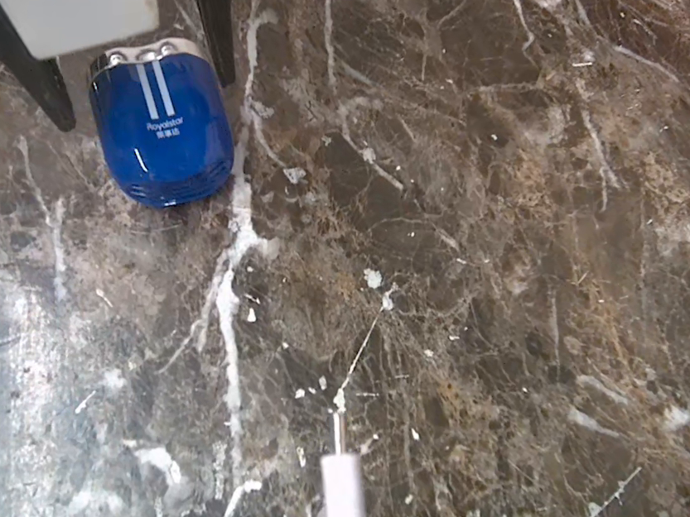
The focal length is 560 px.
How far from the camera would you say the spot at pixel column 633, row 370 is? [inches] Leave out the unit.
9.9
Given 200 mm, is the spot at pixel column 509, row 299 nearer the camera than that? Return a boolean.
False
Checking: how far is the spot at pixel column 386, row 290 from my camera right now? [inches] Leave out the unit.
10.0
